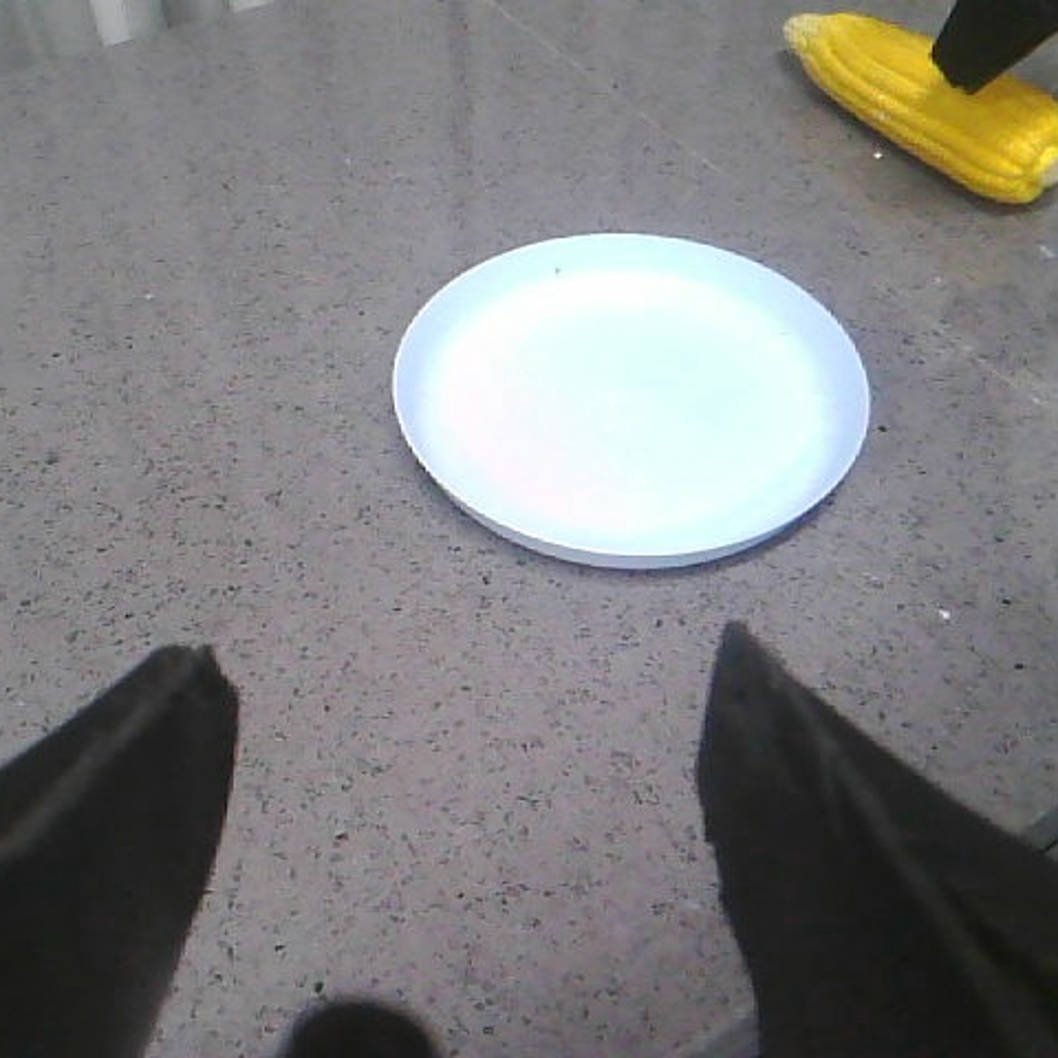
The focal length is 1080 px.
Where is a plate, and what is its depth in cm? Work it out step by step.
Position in the image: (635, 402)
Opposite edges: (395, 401), (867, 401)
Size in the image = 867 - 395 = 472 px
Real size ≈ 18.0 cm
Distance = focal length · real size / size in the image = 1080 · 18.0 / 472 = 41.2 cm
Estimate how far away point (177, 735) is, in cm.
10.1
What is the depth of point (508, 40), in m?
0.653
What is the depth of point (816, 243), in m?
0.510
